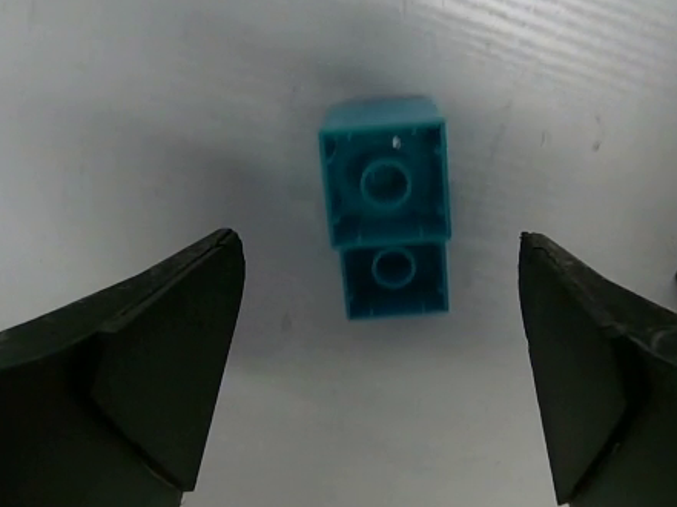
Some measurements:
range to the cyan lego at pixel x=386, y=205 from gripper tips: 0.011 m
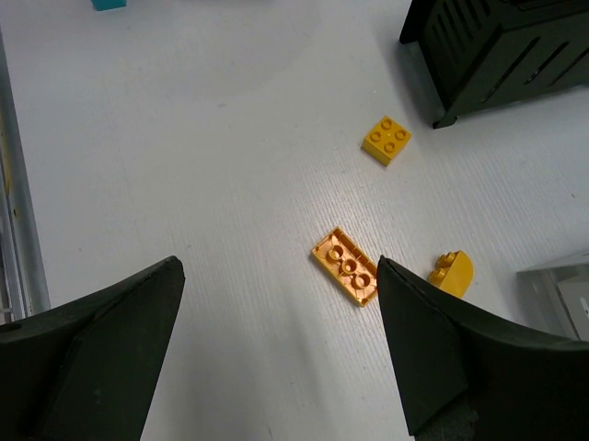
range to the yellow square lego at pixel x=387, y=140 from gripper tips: 0.220 m
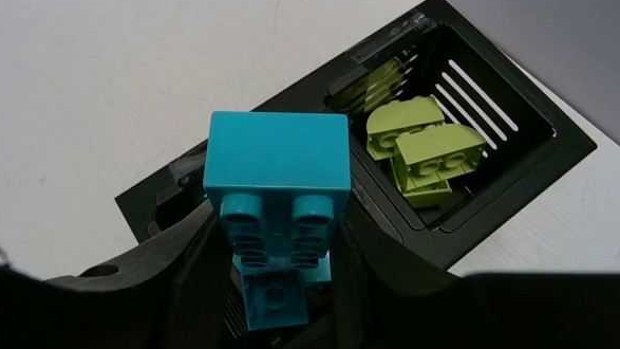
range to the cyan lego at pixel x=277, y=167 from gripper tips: 0.057 m
